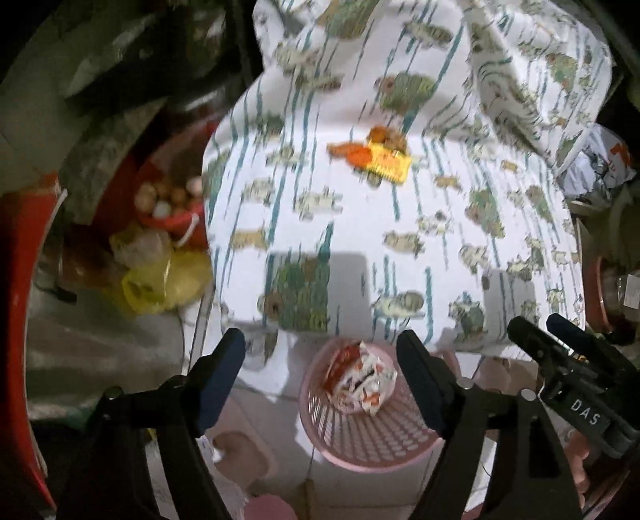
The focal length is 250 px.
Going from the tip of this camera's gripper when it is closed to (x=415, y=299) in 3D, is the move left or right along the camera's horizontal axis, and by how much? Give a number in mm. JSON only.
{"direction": "right", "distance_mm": 94}

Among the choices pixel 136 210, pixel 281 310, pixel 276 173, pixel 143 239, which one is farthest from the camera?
pixel 143 239

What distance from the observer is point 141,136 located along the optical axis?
1.050ft

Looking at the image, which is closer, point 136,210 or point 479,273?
point 479,273

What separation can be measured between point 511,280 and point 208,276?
0.533 m

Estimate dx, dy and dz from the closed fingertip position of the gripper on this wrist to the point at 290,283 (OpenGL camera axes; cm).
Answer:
(-2.6, 1.9, -9.6)

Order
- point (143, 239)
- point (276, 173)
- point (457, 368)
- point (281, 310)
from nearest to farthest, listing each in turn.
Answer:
point (281, 310), point (276, 173), point (457, 368), point (143, 239)

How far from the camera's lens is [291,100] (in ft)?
0.777

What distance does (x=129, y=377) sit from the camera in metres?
0.327

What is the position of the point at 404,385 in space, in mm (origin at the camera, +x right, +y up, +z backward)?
(188, -260, -471)

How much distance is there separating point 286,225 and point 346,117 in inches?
6.55

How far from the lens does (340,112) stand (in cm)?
26.6

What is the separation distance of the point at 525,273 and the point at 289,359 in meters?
0.480

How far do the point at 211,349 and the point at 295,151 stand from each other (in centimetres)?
46.8

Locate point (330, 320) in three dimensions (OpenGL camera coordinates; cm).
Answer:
(1.0, -4.8, -21.6)

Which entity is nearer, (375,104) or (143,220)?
(375,104)

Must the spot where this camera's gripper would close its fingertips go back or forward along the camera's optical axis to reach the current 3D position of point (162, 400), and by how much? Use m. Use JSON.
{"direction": "back", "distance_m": 0.069}

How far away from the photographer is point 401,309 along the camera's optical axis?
0.220m

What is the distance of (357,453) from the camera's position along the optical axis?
0.992 feet

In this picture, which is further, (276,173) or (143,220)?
(143,220)

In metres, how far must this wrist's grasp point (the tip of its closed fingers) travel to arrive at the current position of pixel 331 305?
0.090

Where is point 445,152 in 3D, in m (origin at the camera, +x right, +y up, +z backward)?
(0.183, 0.165, -0.292)

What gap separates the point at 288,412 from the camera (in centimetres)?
48.1

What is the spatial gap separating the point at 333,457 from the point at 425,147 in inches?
17.91

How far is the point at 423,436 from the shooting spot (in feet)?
0.997

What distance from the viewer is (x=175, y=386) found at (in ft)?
0.224

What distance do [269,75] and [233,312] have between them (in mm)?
240
